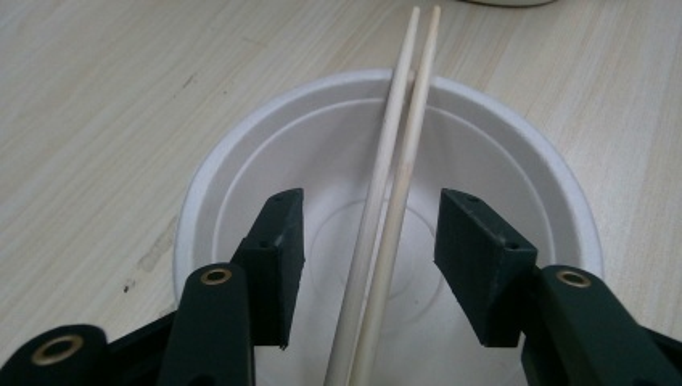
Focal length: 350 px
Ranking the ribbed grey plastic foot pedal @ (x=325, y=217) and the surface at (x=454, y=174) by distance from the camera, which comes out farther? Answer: I can't spot any ribbed grey plastic foot pedal.
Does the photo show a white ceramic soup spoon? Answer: No.
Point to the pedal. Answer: I don't see any pedal in this image.
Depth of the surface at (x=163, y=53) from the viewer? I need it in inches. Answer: 8.7in.
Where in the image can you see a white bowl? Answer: (x=501, y=153)
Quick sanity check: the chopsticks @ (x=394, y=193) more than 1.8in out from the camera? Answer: Yes.
